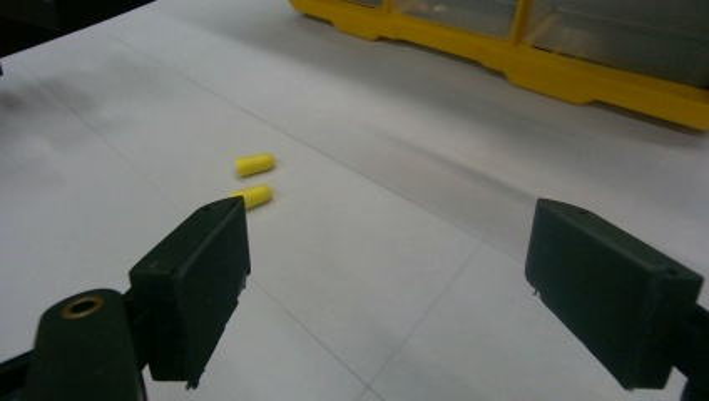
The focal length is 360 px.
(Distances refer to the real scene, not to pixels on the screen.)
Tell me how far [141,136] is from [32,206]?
0.281 feet

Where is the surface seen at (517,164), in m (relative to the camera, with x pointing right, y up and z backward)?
(0.101, 0.023, -0.222)

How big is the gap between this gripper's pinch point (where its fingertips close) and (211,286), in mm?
54

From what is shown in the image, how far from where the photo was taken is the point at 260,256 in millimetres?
199

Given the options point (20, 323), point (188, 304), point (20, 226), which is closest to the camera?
point (188, 304)

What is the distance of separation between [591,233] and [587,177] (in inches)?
6.26

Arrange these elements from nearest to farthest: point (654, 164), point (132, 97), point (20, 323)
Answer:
point (20, 323) → point (654, 164) → point (132, 97)

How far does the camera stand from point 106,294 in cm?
6.5

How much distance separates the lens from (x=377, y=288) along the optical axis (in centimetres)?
17.9

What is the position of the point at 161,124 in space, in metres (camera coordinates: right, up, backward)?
(-0.157, 0.063, -0.295)

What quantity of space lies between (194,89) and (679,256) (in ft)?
1.183

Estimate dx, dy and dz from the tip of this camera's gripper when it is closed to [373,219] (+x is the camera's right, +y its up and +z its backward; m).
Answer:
(0.003, -0.002, -0.095)

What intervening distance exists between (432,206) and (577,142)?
0.354 ft

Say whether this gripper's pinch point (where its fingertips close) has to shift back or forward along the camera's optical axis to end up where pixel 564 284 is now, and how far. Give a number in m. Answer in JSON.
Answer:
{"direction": "back", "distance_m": 0.027}

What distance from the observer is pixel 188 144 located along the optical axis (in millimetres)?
273

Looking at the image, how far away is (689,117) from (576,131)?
57mm

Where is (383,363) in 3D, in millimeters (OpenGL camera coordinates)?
(13, -70, -155)

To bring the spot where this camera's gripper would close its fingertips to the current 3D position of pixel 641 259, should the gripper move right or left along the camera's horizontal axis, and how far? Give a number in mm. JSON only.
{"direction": "right", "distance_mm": 45}

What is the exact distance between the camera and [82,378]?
0.048m

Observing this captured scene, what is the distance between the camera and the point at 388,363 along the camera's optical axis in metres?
0.155

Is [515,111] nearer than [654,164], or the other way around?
[654,164]

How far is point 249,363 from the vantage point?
162 mm

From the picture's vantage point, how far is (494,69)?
0.915 ft

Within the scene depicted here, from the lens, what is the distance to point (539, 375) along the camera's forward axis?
145 mm

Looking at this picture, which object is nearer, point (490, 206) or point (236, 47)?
point (490, 206)

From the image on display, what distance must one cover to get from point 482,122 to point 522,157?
41mm

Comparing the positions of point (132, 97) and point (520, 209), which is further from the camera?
point (132, 97)
